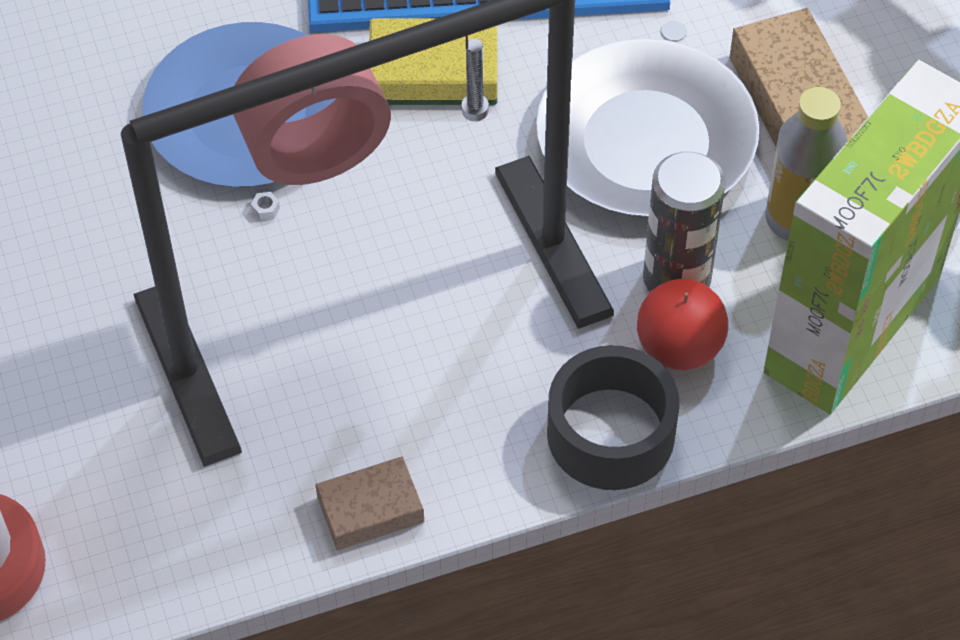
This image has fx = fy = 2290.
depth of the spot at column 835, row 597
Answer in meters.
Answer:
around 2.51 m
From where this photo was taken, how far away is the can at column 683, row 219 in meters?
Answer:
around 1.66 m
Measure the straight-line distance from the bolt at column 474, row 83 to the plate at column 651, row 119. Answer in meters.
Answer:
around 0.31 m
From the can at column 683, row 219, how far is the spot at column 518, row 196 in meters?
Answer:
around 0.19 m
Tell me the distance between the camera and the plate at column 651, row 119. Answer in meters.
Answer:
around 1.85 m
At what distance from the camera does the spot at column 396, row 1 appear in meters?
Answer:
around 1.90 m
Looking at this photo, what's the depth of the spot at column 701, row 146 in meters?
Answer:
around 1.83 m
